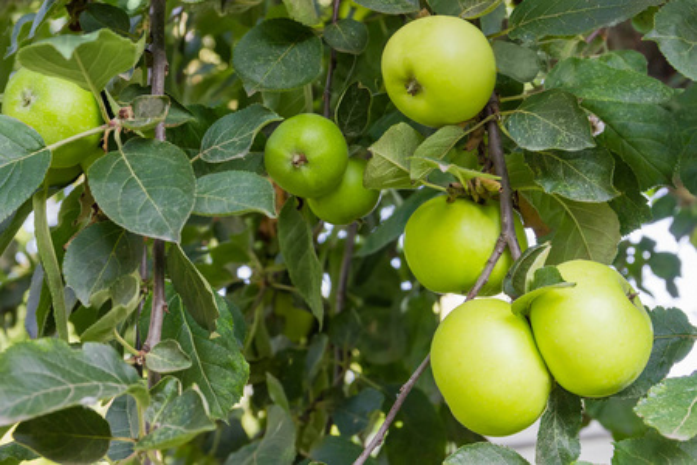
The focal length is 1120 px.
Estimate depth: the apple cluster at (319, 169).
=> around 68.1 cm
How far is the thin twig at (504, 179) from the apple cluster at (319, 169)?
=> around 11.5 cm
Compare the dark green leaf at (301, 256) with the green leaf at (606, 82): which one is closer to the camera?
=> the green leaf
Less than 97 cm from the camera: is that where the ripe green apple at (490, 368) is? Return a boolean.
=> true
How far does pixel (626, 149) lie from the point of view of this shot?
=> around 68.4 cm
Please report the distance between the lens and the thin twig at (504, 179).
=> around 63.4 cm
